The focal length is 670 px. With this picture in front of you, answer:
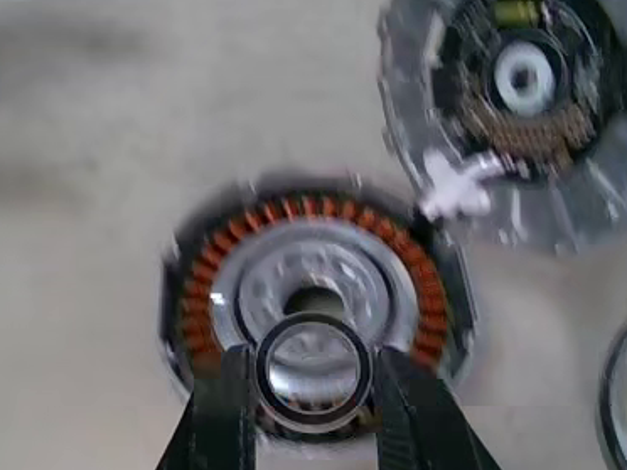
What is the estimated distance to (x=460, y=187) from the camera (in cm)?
17.6

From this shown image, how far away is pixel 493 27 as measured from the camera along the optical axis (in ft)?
0.54

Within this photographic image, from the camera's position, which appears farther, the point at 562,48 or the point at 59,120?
the point at 59,120

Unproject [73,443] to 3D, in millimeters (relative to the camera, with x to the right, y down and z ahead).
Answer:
(-64, 56, 171)

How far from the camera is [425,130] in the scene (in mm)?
179

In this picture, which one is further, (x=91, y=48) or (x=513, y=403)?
(x=91, y=48)

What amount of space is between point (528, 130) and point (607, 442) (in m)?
0.08

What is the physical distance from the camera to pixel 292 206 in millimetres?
193

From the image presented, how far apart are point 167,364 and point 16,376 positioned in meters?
0.04

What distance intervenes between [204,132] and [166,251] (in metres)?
0.05

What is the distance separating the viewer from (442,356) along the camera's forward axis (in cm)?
17.8

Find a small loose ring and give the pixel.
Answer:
[314,369]

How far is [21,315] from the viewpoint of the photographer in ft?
0.63

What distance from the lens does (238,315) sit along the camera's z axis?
181 mm

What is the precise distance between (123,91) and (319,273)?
0.12 meters

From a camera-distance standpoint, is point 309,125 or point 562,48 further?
point 309,125

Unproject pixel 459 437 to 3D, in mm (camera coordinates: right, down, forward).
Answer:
(17, 23, 78)

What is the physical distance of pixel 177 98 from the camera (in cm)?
25.2
